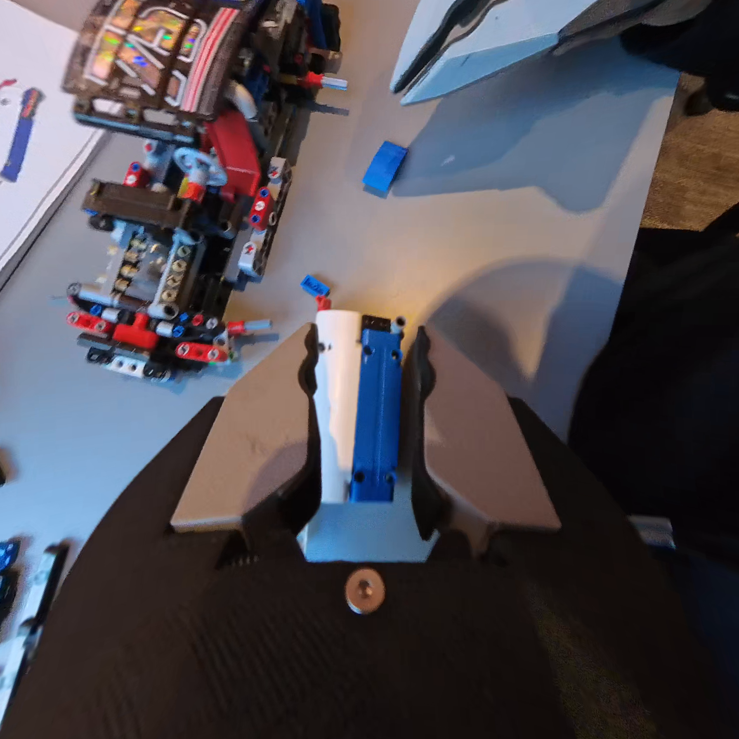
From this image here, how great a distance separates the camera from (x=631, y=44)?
0.651 feet

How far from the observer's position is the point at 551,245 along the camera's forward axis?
19.3 cm

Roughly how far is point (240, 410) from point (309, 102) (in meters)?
0.223

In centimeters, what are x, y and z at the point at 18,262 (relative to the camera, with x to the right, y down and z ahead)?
(-22.4, -6.9, 21.0)

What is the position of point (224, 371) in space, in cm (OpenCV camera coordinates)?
(-8.6, 0.0, 19.6)

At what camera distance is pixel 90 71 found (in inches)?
5.54

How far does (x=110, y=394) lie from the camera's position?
0.648ft

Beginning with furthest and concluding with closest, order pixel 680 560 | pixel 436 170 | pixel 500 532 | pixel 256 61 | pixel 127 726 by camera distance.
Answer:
pixel 436 170, pixel 256 61, pixel 680 560, pixel 500 532, pixel 127 726

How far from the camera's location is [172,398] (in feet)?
0.641

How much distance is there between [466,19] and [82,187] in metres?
0.248

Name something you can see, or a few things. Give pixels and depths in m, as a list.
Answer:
- printed sheet (7, 134): 0.217 m
- flat blue tile (384, 168): 0.196 m
- small blue plate (315, 285): 0.194 m
- white-and-blue assembly (337, 391): 0.168 m

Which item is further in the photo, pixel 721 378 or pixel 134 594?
pixel 721 378

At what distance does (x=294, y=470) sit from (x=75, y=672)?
1.60 inches

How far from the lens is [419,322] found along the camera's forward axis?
193 millimetres

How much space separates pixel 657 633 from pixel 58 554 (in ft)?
0.839

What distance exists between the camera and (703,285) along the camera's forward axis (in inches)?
6.71

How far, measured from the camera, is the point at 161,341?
6.98 inches

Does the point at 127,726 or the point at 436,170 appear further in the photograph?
the point at 436,170
